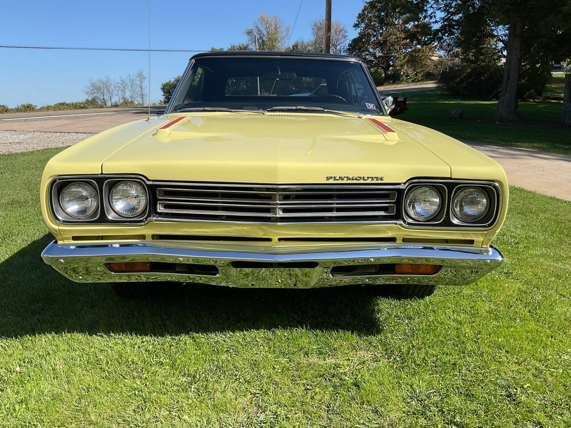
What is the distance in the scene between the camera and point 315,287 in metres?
2.06

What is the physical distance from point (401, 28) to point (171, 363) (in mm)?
46246

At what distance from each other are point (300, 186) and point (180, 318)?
4.21 feet

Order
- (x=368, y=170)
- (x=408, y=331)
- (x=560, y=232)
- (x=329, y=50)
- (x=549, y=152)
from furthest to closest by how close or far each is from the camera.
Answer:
1. (x=329, y=50)
2. (x=549, y=152)
3. (x=560, y=232)
4. (x=408, y=331)
5. (x=368, y=170)

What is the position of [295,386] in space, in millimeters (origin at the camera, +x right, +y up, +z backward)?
(50, -862, -2020)

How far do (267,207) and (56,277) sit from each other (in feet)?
6.90

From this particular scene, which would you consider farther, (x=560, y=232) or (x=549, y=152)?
(x=549, y=152)

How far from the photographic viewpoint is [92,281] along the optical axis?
206 centimetres

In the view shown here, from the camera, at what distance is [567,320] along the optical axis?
2.68m

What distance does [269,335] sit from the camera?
240 cm

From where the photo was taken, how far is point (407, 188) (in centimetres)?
192

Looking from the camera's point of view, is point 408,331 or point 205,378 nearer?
point 205,378

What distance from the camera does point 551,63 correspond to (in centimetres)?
1850

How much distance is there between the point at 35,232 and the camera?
13.2ft

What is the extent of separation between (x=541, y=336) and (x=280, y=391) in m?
1.66

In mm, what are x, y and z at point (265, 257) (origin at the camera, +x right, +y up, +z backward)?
(-94, -200, -1880)

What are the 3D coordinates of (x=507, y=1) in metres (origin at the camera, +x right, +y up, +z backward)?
(7.01, 6.72, -12.77)

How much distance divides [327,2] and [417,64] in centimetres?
3178

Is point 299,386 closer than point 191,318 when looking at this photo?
Yes

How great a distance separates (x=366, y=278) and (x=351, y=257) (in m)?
0.22

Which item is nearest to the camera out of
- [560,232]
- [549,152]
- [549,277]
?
[549,277]

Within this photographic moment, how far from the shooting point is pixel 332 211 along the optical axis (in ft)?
6.37

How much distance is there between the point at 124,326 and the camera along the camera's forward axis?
2.47m
